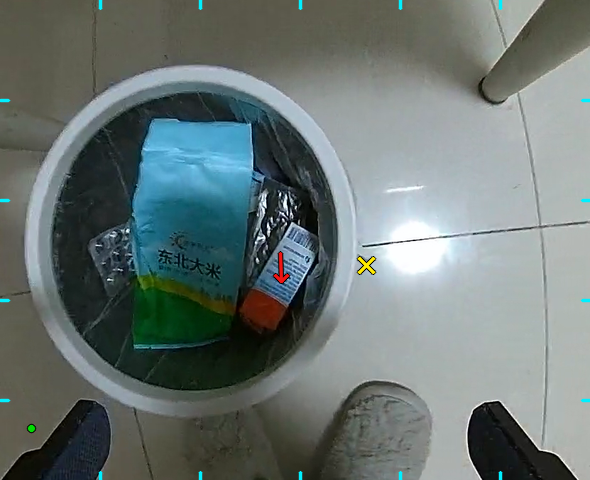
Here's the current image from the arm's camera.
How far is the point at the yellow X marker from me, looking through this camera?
52.8 cm
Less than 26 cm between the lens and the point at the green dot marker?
no
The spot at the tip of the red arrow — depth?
33.5 cm
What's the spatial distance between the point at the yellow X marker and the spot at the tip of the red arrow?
21.7 cm
